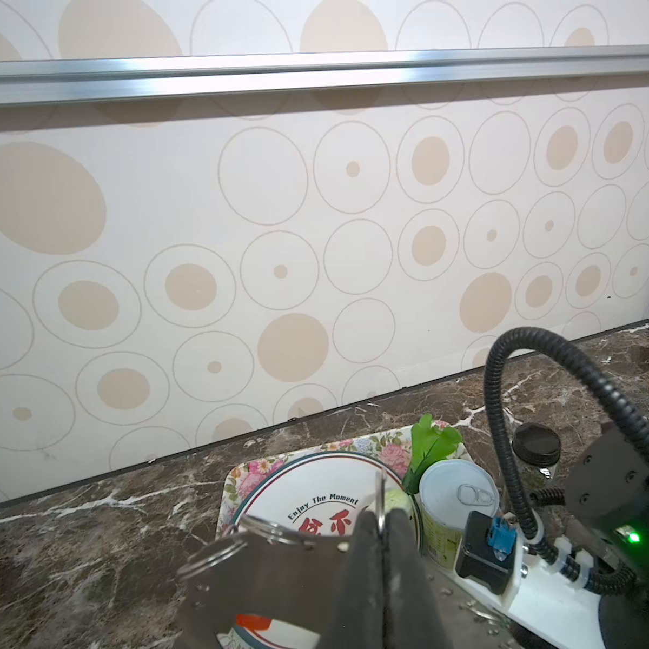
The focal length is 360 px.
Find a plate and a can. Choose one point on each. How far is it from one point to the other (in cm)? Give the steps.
Plate: pixel (316, 494), depth ≈ 41.9 cm
Can: pixel (457, 485), depth ≈ 35.5 cm
Offset across the image ≈ 15.3 cm
Depth offset = 41.9 − 35.5 = 6.4 cm
Distance = √(offset across the image² + depth offset²) = √(15.3² + 6.4²) = 16.6 cm
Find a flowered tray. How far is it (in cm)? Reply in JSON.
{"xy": [389, 444], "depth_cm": 48.0}
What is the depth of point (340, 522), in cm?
39.1
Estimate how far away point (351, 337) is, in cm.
57.1
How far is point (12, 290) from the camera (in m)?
0.40
